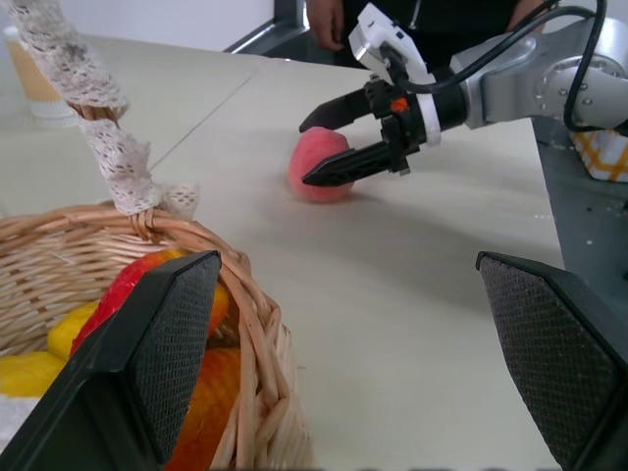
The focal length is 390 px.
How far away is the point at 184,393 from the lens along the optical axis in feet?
0.254

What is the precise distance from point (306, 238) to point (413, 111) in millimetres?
125

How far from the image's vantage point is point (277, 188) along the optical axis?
358 mm

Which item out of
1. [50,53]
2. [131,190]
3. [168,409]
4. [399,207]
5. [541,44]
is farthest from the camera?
[399,207]

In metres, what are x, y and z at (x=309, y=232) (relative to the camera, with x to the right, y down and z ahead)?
(-0.004, -0.004, 0.316)

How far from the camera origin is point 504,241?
0.315 meters

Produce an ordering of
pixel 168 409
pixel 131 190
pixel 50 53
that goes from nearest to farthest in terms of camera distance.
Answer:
pixel 168 409, pixel 50 53, pixel 131 190

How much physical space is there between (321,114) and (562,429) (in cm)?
32.9

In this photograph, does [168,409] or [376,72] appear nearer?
[168,409]

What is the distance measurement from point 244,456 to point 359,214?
25.3 centimetres

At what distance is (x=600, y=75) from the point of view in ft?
0.784

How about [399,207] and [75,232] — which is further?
[399,207]

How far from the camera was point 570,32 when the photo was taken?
250mm

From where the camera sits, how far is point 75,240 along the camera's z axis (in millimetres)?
199

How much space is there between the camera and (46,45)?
12.9cm

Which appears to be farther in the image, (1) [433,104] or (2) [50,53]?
(1) [433,104]

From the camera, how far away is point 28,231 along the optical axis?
189 millimetres

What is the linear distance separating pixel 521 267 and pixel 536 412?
3.0cm

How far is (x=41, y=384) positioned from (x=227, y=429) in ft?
0.395

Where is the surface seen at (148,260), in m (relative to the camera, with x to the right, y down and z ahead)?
(-0.074, 0.010, 0.173)

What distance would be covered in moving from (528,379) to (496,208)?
29.7 centimetres

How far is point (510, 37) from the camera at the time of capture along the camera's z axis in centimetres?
24.3

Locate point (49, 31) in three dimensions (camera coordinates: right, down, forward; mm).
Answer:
(-88, -68, 127)
